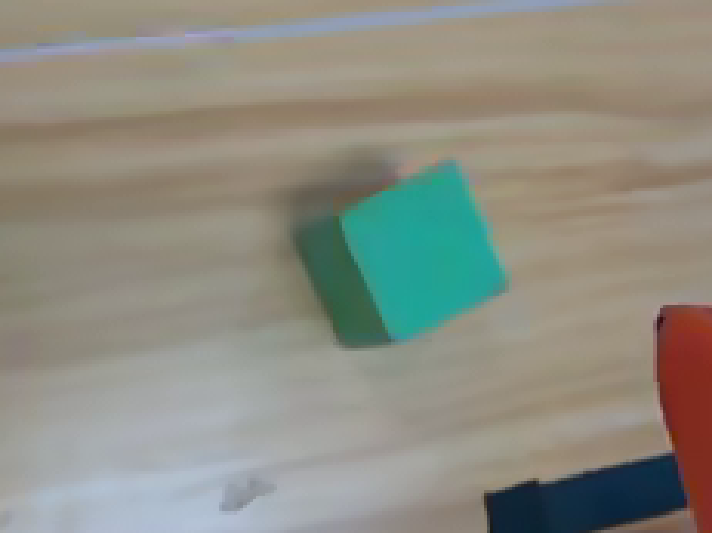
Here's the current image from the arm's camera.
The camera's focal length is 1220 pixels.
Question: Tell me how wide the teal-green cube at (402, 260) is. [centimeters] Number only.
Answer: 5.2

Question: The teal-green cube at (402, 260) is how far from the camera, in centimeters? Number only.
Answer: 33.5

